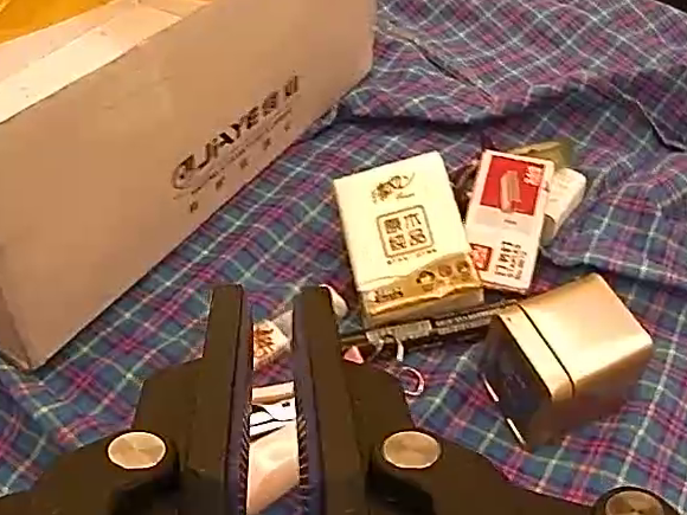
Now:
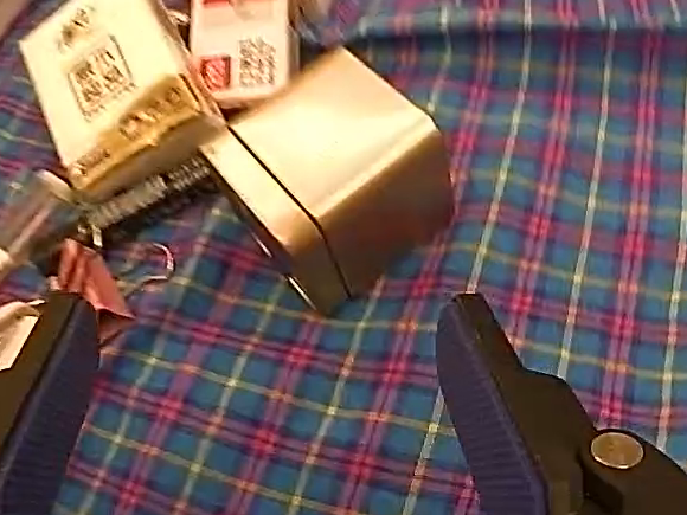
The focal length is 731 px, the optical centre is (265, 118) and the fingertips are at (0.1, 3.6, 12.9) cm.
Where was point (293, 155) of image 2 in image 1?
[562, 339]
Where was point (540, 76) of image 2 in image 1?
out of view
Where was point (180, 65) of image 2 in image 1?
[467, 246]
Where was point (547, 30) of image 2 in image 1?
out of view
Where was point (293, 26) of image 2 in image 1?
[539, 241]
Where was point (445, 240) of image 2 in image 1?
[616, 420]
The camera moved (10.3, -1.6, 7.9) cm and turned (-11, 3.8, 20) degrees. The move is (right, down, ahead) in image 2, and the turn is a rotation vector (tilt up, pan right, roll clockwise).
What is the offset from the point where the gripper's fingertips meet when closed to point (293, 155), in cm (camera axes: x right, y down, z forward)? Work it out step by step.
Same point in image 1: (562, 339)
Lens distortion: too large to triangulate
Depth by eye ≈ 19.0 cm
Right of the camera = (x − centre x) × depth ÷ focal length = (293 − 265) × 19.0 ÷ 731 = 0.7 cm
Down from the camera = (y − centre y) × depth ÷ focal length = (155 − 118) × 19.0 ÷ 731 = 1.0 cm
Offset = (right, down, depth) − fingertips = (0.7, 1.0, 19.0) − (0.1, 3.6, 12.9) = (0.6, -2.6, 6.1) cm
Between the fingers? no
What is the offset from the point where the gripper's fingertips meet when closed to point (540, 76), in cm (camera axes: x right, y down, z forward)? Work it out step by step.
Same point in image 1: out of view, so can't triangulate
Depth by eye ≈ 24.6 cm
Right of the camera ≈ 9.8 cm
Down from the camera ≈ -1.5 cm
Offset = (right, down, depth) − fingertips = (9.8, -1.5, 24.6) − (0.1, 3.6, 12.9) = (9.7, -5.1, 11.7) cm
Between the fingers? no
